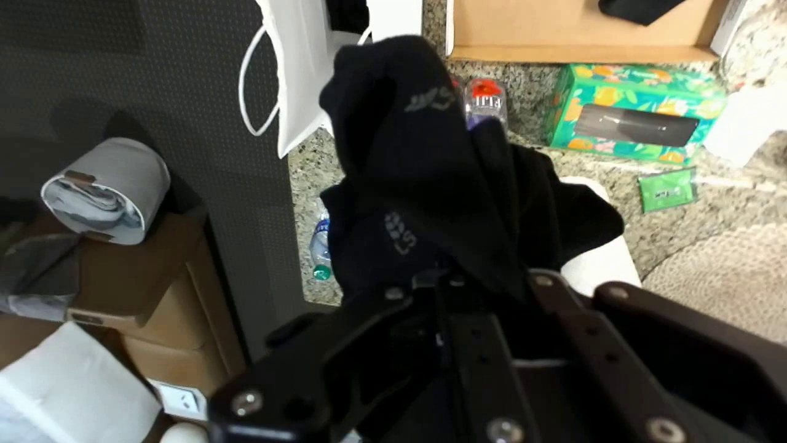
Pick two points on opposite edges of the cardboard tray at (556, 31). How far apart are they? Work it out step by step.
Physical size ≈ 39.2 cm
Edge pixels: (446, 31), (715, 31)
Size in the image = 715 - 446 = 269 px
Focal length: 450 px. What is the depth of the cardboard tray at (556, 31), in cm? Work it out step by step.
Depth = focal length * physical size / size in the image = 450 * 39.2 / 269 = 65.6 cm
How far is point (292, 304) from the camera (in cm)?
253.3
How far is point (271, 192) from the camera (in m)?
2.01
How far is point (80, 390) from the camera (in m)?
2.12
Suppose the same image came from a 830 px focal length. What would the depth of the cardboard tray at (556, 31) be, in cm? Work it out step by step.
Depth = focal length * physical size / size in the image = 830 * 39.2 / 269 = 121.0 cm
